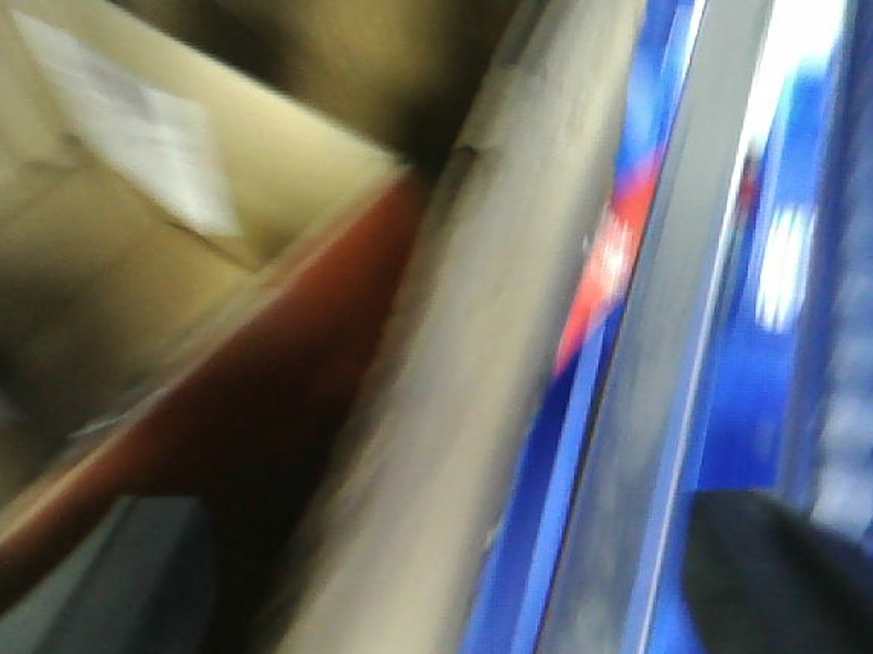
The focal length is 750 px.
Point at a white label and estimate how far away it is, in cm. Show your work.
Pixel: (151, 133)
Edges: (24, 37), (230, 193)
Apparent size = sqrt((230 - 24)^2 + (193 - 37)^2) = 258 px
Actual size ≈ 11.1 cm
Distance = focal length * actual size / apparent size = 750 * 11.1 / 258 = 32.3 cm
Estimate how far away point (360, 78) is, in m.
0.343
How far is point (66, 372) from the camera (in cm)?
35.0
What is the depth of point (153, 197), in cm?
37.3
